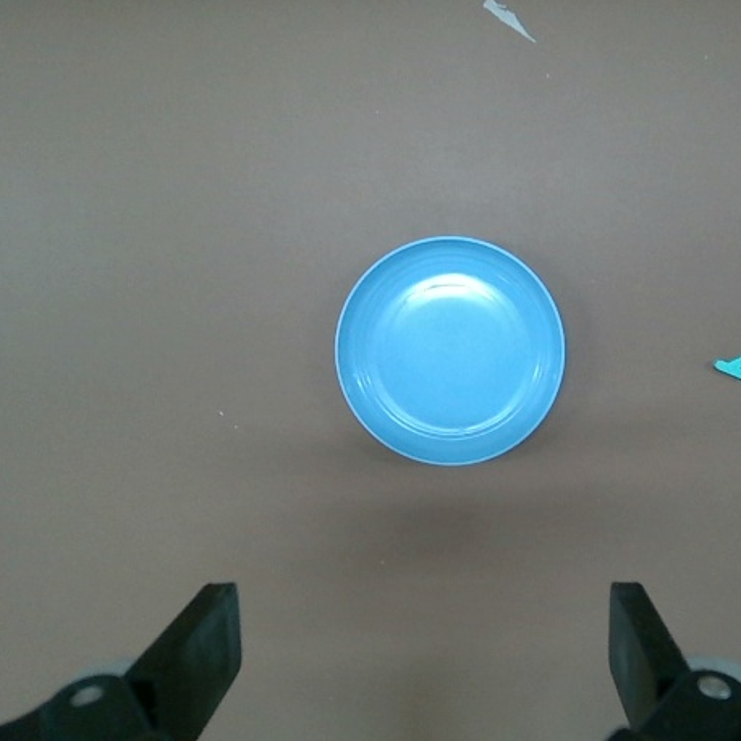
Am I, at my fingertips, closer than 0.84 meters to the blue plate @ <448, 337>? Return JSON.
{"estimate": true}

